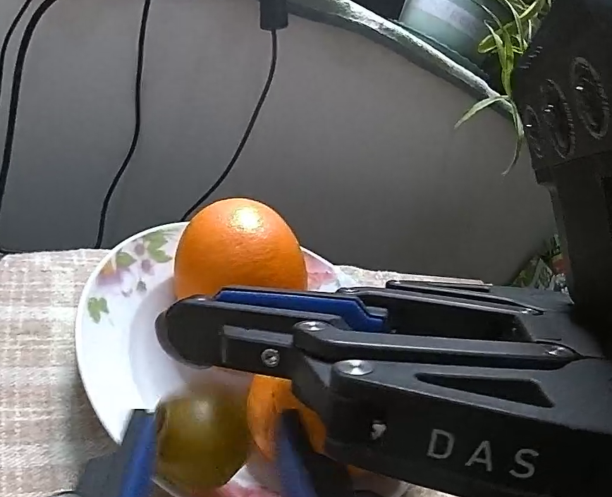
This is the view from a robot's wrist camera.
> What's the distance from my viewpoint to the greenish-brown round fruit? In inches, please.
From the lens, the greenish-brown round fruit is about 3.9 inches away.
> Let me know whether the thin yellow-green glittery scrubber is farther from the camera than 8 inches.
I can't answer that: there isn't a thin yellow-green glittery scrubber in the photo.
